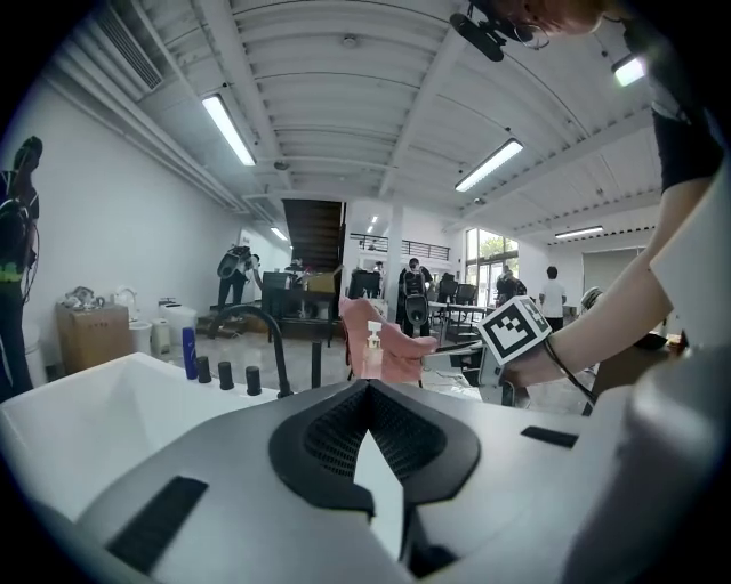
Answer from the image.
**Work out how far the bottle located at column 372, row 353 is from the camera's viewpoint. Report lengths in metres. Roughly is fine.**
about 0.5 m

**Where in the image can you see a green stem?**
I don't see any green stem in this image.

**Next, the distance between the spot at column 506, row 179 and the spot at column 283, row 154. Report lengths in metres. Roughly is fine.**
about 3.6 m

